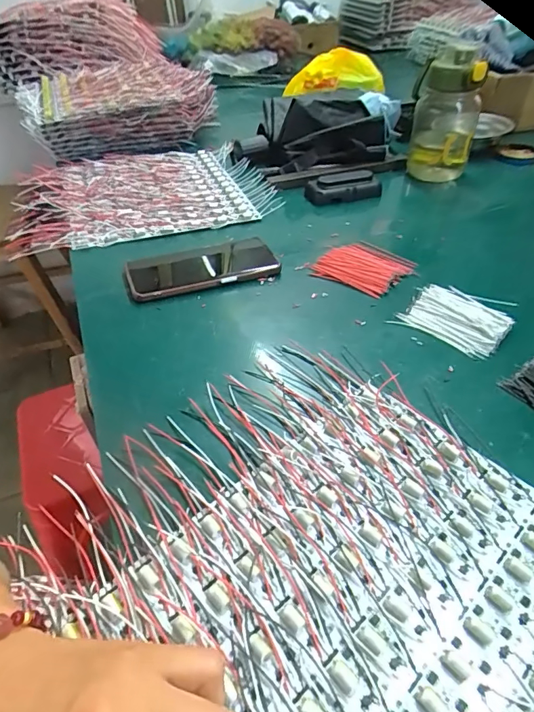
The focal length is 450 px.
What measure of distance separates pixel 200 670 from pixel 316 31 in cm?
140.5

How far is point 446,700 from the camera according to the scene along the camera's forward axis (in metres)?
0.215

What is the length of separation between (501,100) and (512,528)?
768 mm

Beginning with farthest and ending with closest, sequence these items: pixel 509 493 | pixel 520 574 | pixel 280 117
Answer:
pixel 280 117, pixel 509 493, pixel 520 574

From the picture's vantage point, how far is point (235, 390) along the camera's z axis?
0.369 metres

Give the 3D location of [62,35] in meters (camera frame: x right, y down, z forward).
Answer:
(-0.450, -0.705, 0.987)

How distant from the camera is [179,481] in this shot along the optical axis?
298 mm

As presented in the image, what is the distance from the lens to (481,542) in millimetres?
270

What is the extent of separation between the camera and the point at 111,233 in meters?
0.565

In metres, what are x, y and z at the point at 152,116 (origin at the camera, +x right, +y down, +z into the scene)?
(-0.198, -0.414, 0.776)

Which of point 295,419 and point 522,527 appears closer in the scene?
point 522,527

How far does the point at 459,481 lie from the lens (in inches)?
11.86

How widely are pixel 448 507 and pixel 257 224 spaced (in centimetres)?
42.9

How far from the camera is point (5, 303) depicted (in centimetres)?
155.8

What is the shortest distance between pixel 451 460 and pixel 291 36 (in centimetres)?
112.0

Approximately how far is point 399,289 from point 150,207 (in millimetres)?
354

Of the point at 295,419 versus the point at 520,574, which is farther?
the point at 295,419

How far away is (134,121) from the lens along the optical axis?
77.5cm

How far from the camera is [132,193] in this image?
640 mm

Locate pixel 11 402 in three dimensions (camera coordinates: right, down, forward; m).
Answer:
(-0.790, 0.144, 1.389)

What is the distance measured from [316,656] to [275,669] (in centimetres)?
2.2

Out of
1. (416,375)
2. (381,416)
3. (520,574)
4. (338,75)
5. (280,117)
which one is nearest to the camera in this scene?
(520,574)
